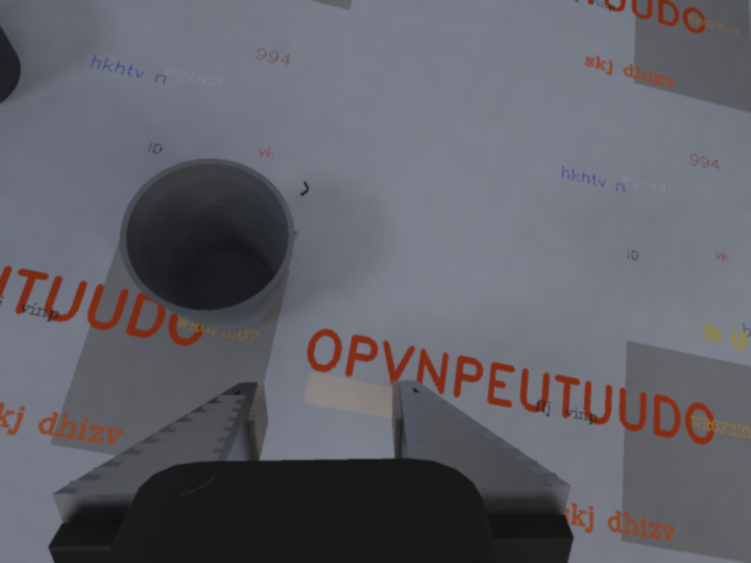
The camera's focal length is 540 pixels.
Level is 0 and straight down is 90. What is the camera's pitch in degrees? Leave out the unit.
72
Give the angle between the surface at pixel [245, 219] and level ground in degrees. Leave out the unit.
83
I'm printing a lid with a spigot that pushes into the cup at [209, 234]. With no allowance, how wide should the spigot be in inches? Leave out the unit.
2
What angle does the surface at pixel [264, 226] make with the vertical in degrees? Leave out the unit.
7
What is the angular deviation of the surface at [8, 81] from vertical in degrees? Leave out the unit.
5
